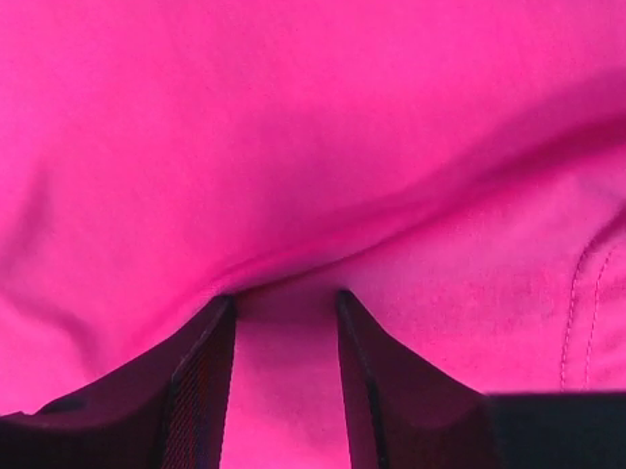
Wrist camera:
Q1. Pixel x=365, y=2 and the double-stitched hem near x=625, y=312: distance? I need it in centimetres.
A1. About 10.8 centimetres apart.

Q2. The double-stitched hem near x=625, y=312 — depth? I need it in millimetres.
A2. About 147 millimetres from the camera.

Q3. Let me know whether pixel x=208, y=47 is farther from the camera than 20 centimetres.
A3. no

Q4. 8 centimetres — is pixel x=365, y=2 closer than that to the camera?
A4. no

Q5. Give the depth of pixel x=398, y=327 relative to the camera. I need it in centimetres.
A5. It's 15.2 centimetres away.

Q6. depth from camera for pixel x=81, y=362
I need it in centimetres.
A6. Roughly 16.2 centimetres.

